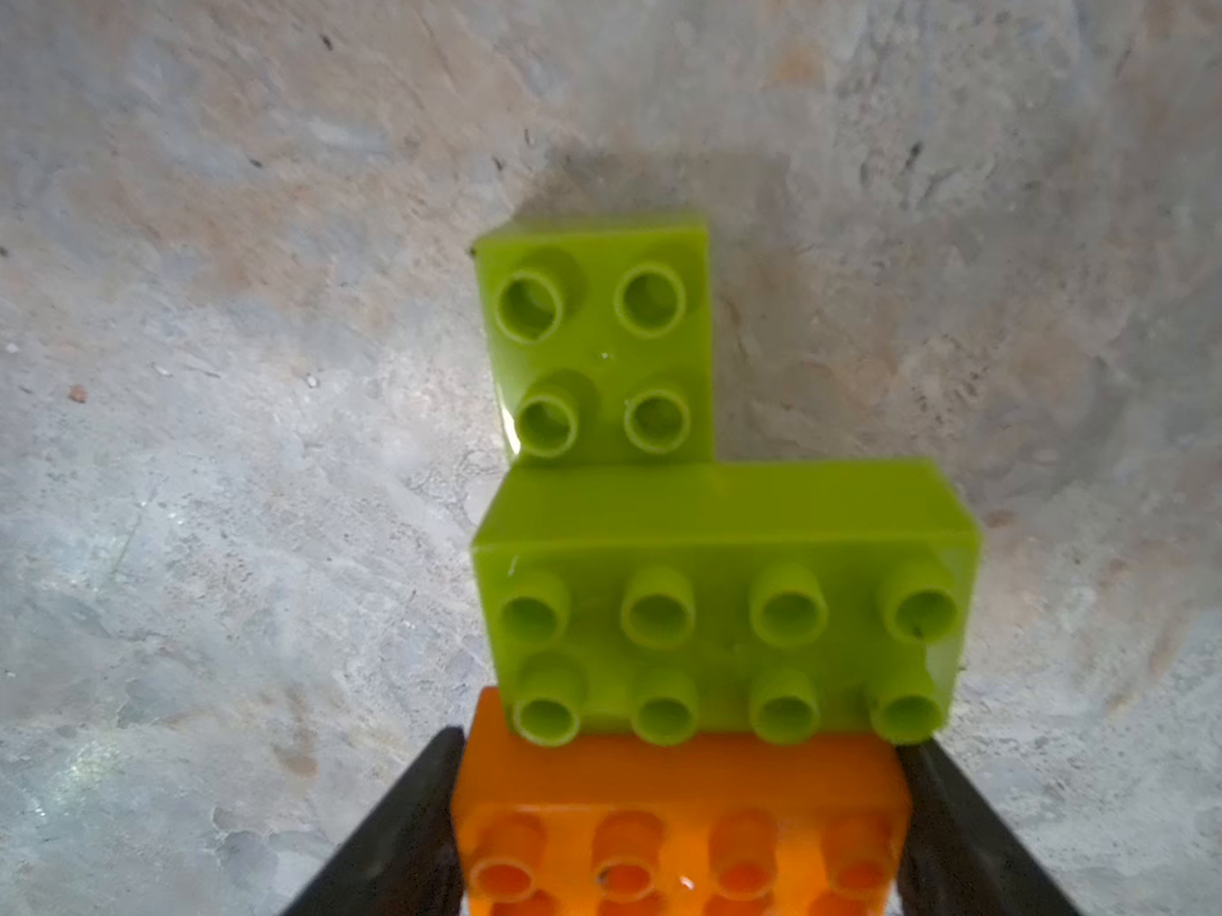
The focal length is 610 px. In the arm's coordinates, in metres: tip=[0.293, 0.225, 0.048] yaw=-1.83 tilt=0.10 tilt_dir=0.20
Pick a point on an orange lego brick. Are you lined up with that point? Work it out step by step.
Orange lego brick: pixel (678, 827)
Where the gripper would land: (674, 751)
Error right in the picture: about 0.001 m
Error up in the picture: about 0.007 m, after correcting for the viewing angle (in raw pixels, the point is below the landing spot)
Picture right, in the arm's axes = (cos(yaw), sin(yaw)) = (cos(-1.83), sin(-1.83)) = (-0.256, -0.967)
Picture up, in the arm's axes = (-sin(yaw), cos(yaw)) = (0.967, -0.256)
Move = error right * picture right + error up * picture up = 0.001 * (-0.256, -0.967) + 0.007 * (0.967, -0.256) = (0.007, -0.003) m
Target = tip + move = (0.293, 0.225) + (0.007, -0.003) = (0.300, 0.222) m
Length of the move = sqrt(0.007^2 + (-0.003)^2) = 0.008 m
Lined up (within 0.02 m)? 0.008 < 0.02, so yes
